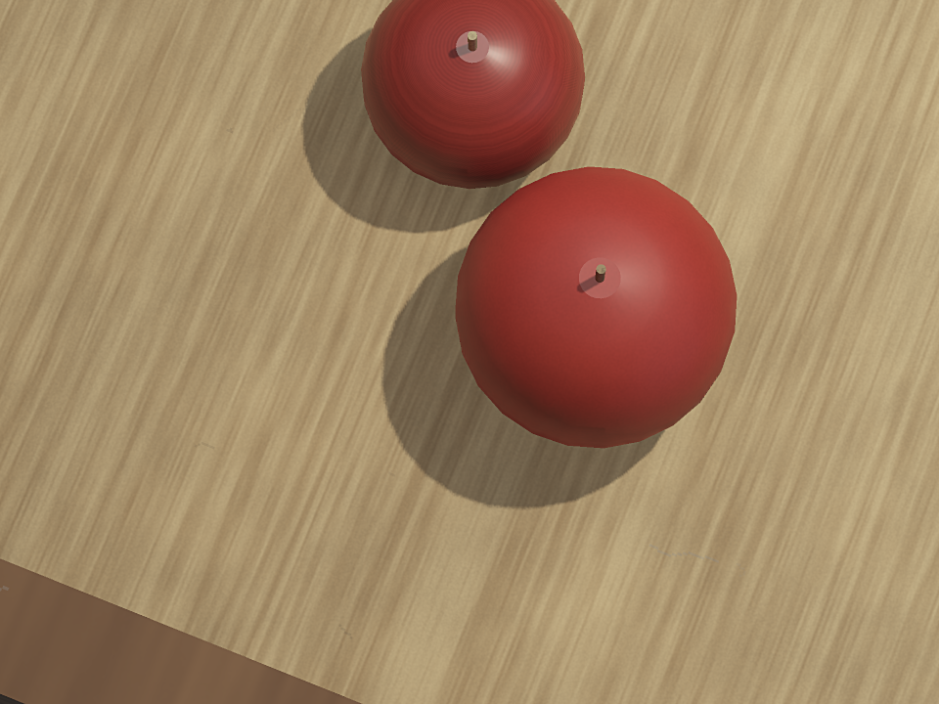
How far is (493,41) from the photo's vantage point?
2.850 ft

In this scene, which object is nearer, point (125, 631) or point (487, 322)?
point (125, 631)

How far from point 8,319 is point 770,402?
0.214 meters

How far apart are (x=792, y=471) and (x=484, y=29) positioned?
0.493 ft

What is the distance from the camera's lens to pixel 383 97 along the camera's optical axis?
879 millimetres

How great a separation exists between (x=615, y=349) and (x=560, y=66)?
0.279ft

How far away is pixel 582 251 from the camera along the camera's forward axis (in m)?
0.844

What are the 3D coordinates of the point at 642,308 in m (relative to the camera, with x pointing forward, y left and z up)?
(0.842, -0.045, 0.011)

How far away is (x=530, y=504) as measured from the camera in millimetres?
901

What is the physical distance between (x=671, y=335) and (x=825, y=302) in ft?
0.270

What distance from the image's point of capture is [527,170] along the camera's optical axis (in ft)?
2.919

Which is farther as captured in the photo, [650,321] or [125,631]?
[650,321]

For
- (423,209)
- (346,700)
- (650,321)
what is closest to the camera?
(346,700)

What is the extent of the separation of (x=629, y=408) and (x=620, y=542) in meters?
0.061

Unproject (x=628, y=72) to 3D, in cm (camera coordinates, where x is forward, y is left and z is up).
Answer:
(92.6, -4.5, 7.9)

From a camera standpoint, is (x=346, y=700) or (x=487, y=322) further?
(x=487, y=322)

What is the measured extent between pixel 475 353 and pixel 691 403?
0.193 ft

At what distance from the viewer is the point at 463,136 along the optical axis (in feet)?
2.860

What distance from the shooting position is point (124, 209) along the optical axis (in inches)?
36.15

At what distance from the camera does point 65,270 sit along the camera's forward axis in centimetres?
91.5

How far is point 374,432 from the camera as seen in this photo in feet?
2.969

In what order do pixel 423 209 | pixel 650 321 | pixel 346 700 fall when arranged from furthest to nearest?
pixel 423 209
pixel 650 321
pixel 346 700

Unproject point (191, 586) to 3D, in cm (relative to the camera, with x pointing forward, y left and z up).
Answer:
(89.6, 7.7, -6.5)
